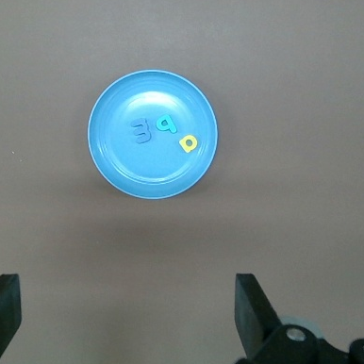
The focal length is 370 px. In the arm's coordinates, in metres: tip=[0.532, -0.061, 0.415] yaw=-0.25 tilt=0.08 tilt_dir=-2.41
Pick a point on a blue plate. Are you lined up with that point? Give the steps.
Blue plate: pixel (149, 173)
Spot straight below the gripper: (157, 143)
Offset right in the picture ≈ -0.013 m
Offset up in the picture ≈ -0.049 m
Picture right, in the arm's axes = (cos(yaw), sin(yaw)) = (cos(-0.25), sin(-0.25)) = (0.969, -0.247)
Picture up, in the arm's axes = (-sin(yaw), cos(yaw)) = (0.247, 0.969)
Move = offset right · picture right + offset up · picture up = -0.013 · (0.969, -0.247) + (-0.049) · (0.247, 0.969) = (-0.025, -0.044) m
New position = tip + move = (0.532, -0.061) + (-0.025, -0.044) = (0.507, -0.105) m
Distance to move = √((-0.025)² + (-0.044)²) = 0.051 m
Lined up (within 0.02 m)? 0.051 ≥ 0.02, so no
